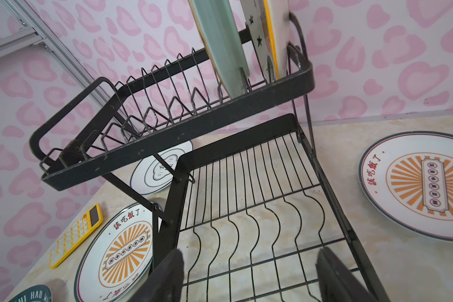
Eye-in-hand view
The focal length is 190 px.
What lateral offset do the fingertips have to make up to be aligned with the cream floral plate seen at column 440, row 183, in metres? right: 0.284 metres
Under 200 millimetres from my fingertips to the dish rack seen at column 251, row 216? no
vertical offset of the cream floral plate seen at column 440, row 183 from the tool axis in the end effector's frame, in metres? down: 0.082 metres
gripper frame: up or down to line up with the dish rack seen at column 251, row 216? down
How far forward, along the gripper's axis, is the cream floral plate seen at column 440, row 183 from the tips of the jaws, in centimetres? about 16.8 centimetres
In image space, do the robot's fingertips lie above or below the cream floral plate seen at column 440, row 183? below
